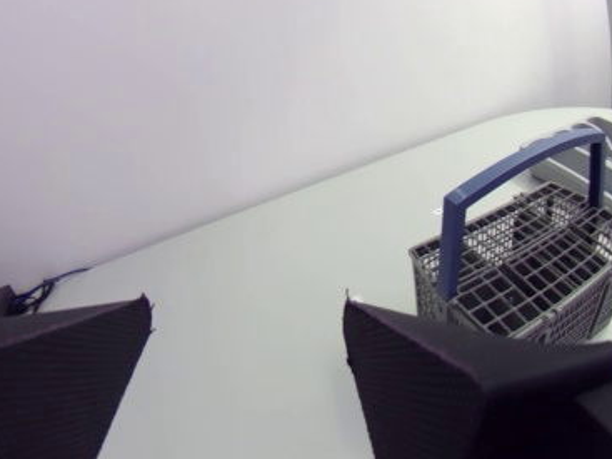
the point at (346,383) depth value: 38.7 centimeters
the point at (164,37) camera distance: 60.2 centimeters
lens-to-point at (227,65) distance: 66.5 centimeters
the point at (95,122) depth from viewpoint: 63.0 centimeters
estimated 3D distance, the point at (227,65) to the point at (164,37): 13.6 centimeters
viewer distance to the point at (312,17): 66.9 centimeters
